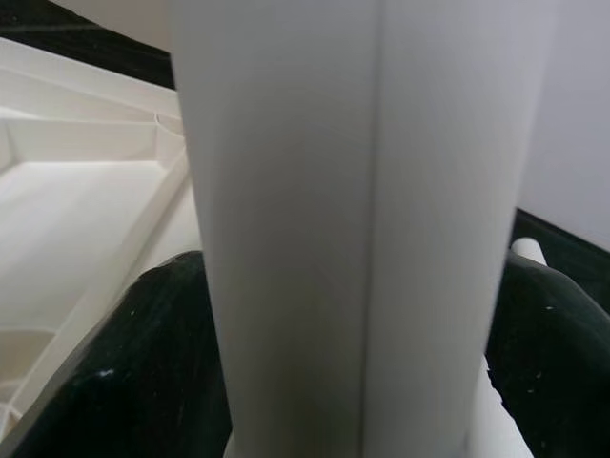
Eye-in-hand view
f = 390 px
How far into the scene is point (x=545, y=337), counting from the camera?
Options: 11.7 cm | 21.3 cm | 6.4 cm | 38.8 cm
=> 6.4 cm
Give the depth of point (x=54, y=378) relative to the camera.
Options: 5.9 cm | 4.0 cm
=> 5.9 cm
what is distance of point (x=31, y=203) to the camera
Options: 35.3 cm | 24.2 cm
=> 24.2 cm
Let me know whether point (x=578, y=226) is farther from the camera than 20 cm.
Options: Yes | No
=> Yes
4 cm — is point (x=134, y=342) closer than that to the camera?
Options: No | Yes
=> No
